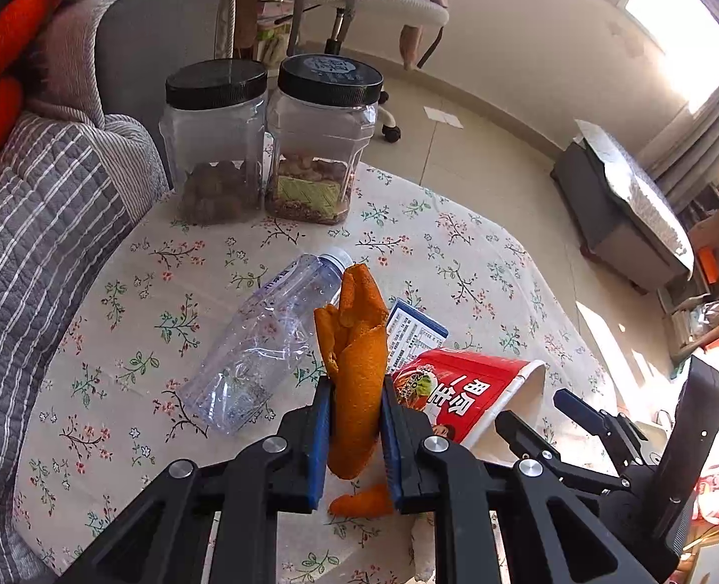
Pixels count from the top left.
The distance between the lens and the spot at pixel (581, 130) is 38.2 inches.
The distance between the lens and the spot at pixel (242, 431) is 8.2 inches.
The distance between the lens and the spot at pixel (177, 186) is 10.8 inches.
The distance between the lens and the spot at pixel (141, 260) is 10.1 inches.
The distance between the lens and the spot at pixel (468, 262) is 14.1 inches.
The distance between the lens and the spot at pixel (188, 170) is 9.9 inches.
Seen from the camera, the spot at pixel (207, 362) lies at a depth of 7.5 inches.
